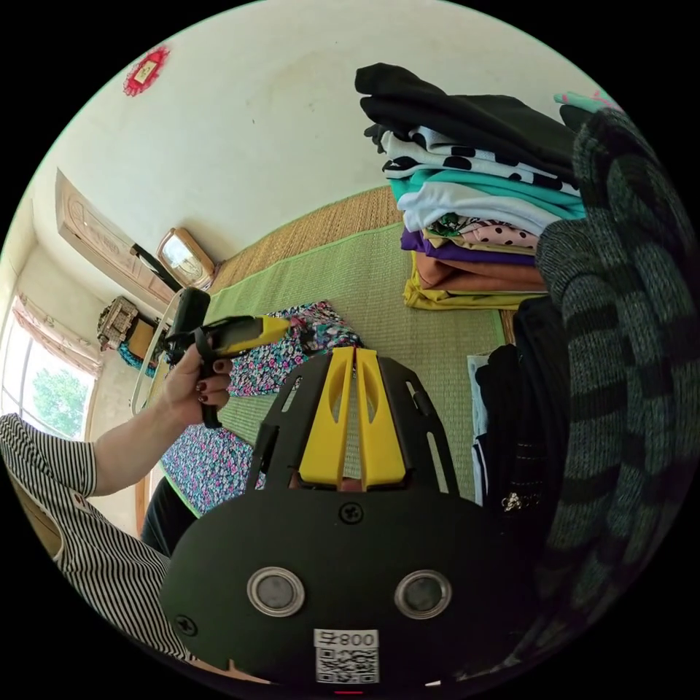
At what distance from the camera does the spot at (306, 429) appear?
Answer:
Looking through the camera, the spot at (306, 429) is about 7.2 centimetres away.
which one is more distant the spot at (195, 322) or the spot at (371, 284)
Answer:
Comparing the spot at (371, 284) and the spot at (195, 322), the more distant object is the spot at (371, 284).
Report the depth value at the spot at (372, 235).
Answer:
Along the camera's viewing axis, the spot at (372, 235) is 41.5 centimetres out.
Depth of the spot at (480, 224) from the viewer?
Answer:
The z-distance from the camera to the spot at (480, 224) is 14.4 centimetres.
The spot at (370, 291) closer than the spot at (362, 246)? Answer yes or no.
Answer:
yes
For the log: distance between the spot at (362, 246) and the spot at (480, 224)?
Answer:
The real-world distance between the spot at (362, 246) and the spot at (480, 224) is approximately 30.9 centimetres.
